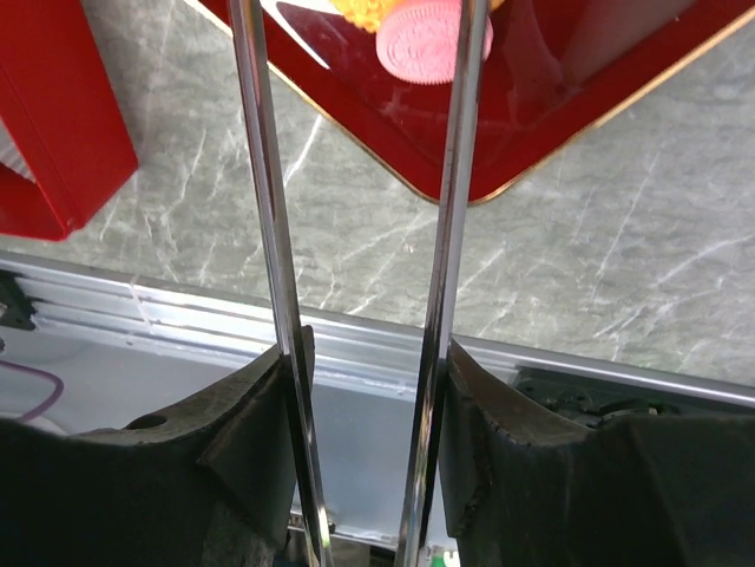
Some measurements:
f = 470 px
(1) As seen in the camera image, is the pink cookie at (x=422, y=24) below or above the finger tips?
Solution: above
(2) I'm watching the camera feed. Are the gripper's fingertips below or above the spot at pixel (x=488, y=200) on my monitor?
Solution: below
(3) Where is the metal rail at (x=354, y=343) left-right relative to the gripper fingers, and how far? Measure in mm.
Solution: left 20 mm
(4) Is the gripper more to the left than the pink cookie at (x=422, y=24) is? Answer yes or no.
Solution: yes
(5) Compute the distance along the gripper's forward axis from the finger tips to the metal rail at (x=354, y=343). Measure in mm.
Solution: roughly 113 mm
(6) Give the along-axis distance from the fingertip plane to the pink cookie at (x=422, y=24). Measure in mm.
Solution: roughly 99 mm
